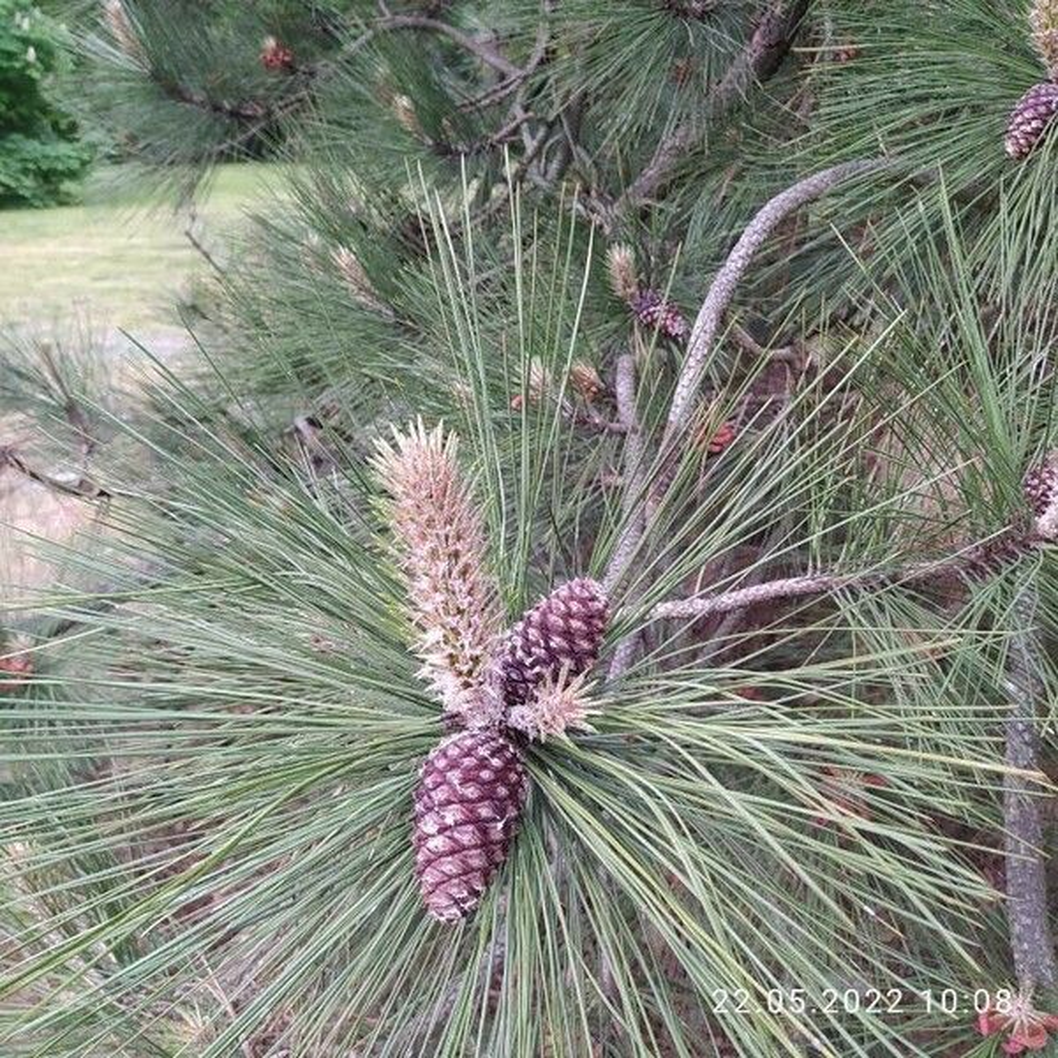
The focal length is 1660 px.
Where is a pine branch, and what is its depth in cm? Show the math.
Position in the image: (713, 328)
Edges: (607, 582), (843, 163)
Size in pixels = √((843 - 607)² + (582 - 163)²) = 481 px
Physical size ≈ 21.3 cm
Depth = focal length × physical size / size in pixels = 1660 × 21.3 / 481 = 73.5 cm
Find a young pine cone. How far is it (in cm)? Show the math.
Position in the image: (466, 819)
Edges: (443, 921), (487, 730)
Size in pixels = √((487 - 443)² + (921 - 730)²) = 196 px
Physical size ≈ 5.8 cm
Depth = focal length × physical size / size in pixels = 1660 × 5.8 / 196 = 49.1 cm
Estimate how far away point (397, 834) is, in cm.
51.8
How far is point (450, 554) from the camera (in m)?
0.488
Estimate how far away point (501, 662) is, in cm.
51.0
